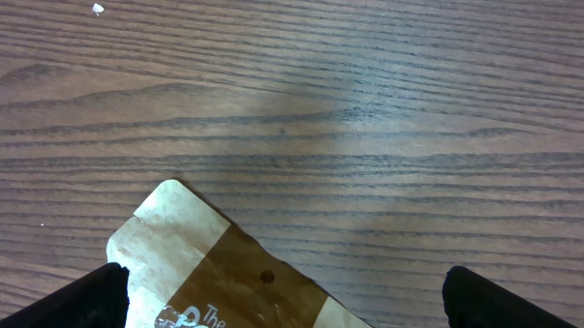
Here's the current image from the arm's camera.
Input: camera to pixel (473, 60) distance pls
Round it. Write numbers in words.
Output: sixteen centimetres
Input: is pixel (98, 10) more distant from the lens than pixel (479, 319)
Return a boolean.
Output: true
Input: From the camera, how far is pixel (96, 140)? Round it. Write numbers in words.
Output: eighteen centimetres
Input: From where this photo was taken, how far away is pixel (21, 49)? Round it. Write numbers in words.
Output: eighteen centimetres
